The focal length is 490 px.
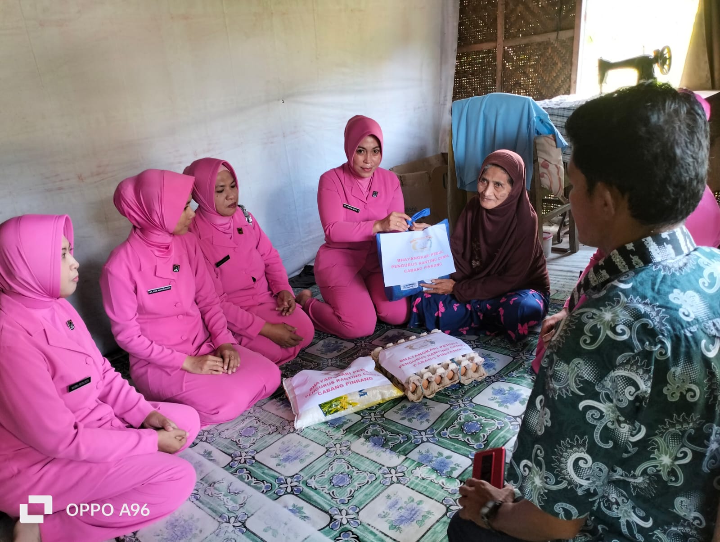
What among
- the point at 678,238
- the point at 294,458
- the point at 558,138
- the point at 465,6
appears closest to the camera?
the point at 678,238

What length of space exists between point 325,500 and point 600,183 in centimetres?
119

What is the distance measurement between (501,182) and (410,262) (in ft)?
1.84

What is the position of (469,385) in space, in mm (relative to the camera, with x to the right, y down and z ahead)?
(438, 458, 1952)

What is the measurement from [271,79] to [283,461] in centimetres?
241

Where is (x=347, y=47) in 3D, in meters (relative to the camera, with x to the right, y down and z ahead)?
(-0.09, -1.65, 3.59)

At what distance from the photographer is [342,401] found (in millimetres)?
1804

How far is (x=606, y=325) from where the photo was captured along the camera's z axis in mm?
668

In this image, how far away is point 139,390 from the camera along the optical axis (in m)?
1.96

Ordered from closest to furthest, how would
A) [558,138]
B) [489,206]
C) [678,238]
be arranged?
[678,238]
[489,206]
[558,138]

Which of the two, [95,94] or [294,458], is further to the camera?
[95,94]

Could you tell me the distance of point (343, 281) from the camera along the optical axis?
254 cm

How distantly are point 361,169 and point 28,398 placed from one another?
5.60 ft

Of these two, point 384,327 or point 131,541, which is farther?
point 384,327

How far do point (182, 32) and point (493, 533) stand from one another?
2779 mm

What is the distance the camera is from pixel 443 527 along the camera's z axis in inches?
52.0

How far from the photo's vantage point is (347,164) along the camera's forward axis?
100 inches

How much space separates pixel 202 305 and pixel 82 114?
114 cm

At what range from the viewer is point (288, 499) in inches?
57.8

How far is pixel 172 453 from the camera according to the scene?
1.59 metres

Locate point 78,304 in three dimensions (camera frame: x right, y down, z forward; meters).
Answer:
(-1.40, 0.16, 2.41)

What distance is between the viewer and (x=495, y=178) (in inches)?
88.5

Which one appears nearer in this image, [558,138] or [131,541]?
[131,541]
